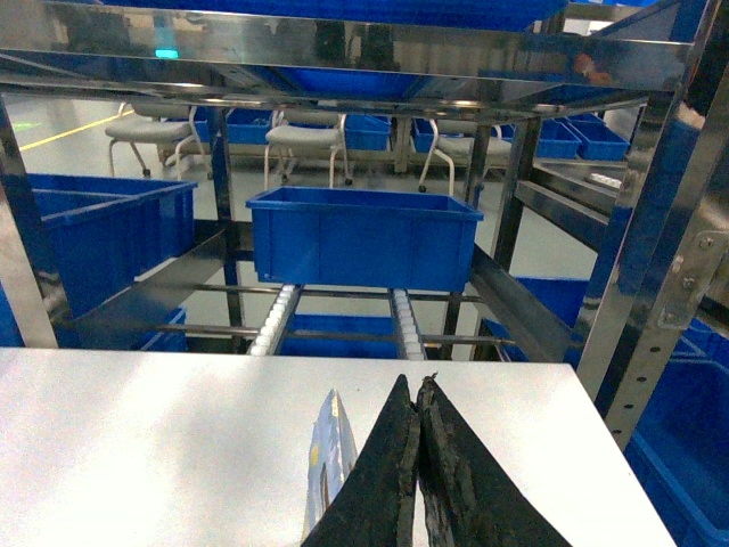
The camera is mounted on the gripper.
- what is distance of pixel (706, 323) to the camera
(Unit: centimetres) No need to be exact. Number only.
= 52
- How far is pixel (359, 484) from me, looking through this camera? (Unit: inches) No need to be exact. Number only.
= 3
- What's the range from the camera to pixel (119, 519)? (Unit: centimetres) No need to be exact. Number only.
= 35
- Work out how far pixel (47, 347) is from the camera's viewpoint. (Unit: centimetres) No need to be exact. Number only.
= 52
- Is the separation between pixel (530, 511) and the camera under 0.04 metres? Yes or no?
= no
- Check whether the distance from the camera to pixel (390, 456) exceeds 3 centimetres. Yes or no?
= yes
